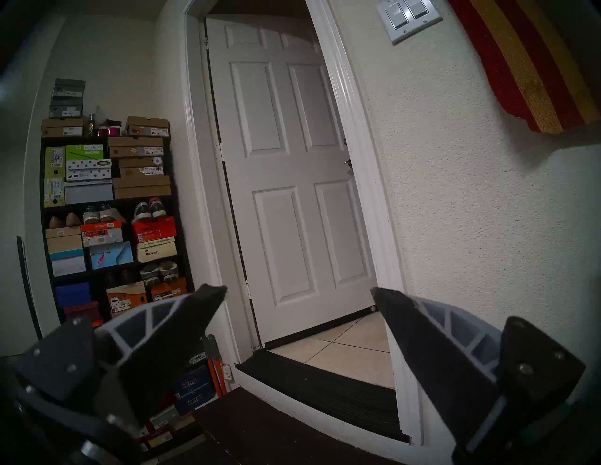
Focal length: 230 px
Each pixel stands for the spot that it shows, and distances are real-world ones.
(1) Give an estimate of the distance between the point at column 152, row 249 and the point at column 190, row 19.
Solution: It's about 1.415 metres.
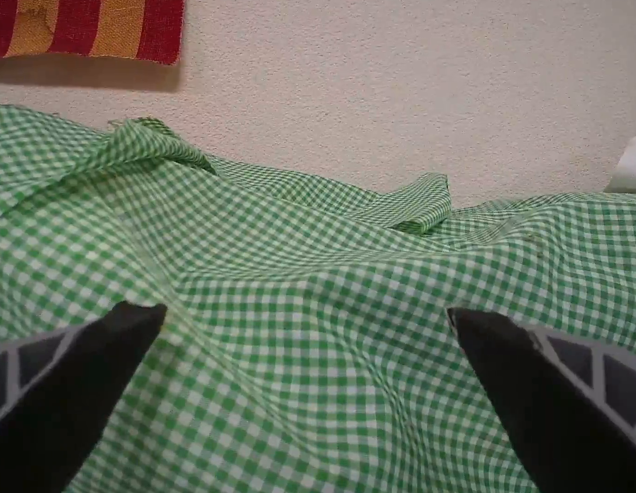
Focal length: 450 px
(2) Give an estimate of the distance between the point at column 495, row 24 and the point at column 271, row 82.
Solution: It's about 0.281 metres.
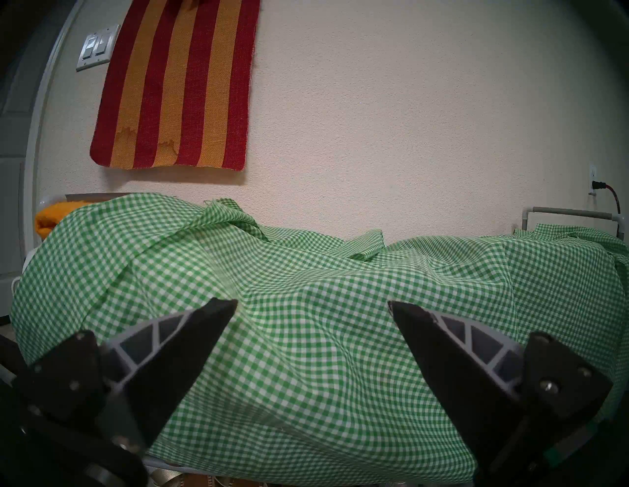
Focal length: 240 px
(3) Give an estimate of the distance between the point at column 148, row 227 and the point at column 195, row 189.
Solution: It's about 0.360 metres.
